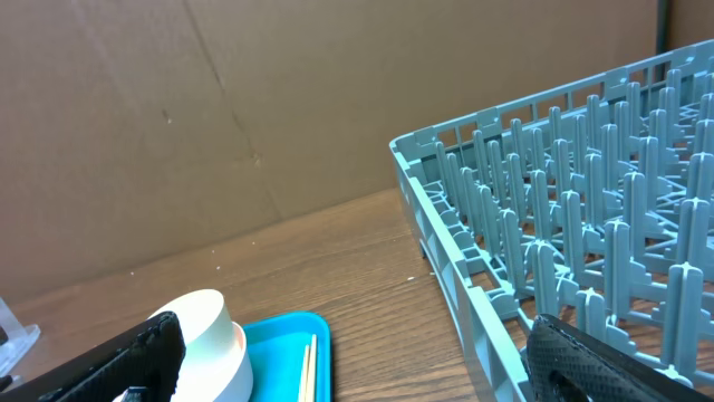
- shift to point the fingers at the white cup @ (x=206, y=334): Left: 11.7 cm, then down: 14.5 cm.
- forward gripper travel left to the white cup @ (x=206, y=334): 14.3 cm.
